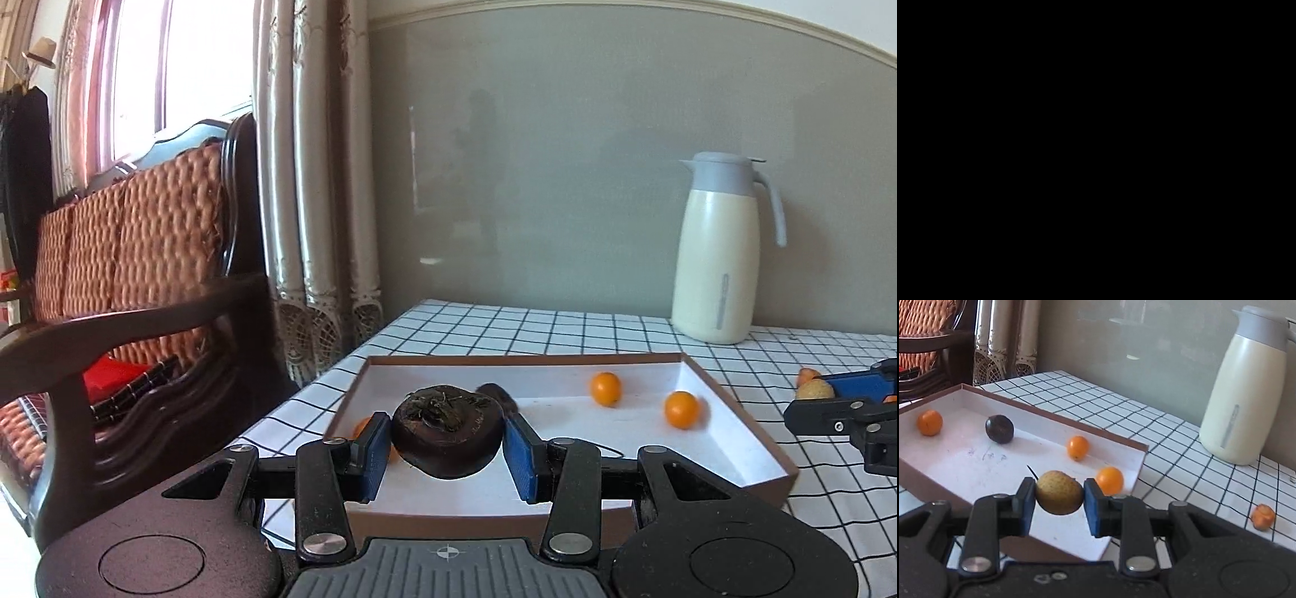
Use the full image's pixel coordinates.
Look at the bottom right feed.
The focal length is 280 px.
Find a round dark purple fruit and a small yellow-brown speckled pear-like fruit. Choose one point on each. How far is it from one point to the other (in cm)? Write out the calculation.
Round dark purple fruit: pixel (999, 429), depth ≈ 39.4 cm
Small yellow-brown speckled pear-like fruit: pixel (1059, 492), depth ≈ 13.3 cm
Gap in the image plane ≈ 9.0 cm
Depth gap = 39.4 − 13.3 = 26.1 cm
Straight-line distance = √(gap in the image plane² + depth gap²) = √(9.0² + 26.1²) = 27.6 cm
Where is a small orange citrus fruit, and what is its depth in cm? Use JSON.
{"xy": [929, 422], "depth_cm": 38.0}
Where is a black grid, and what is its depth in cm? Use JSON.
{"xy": [1179, 434], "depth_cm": 51.7}
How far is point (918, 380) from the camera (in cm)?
84.3
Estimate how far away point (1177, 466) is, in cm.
41.5
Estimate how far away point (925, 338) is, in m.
0.736
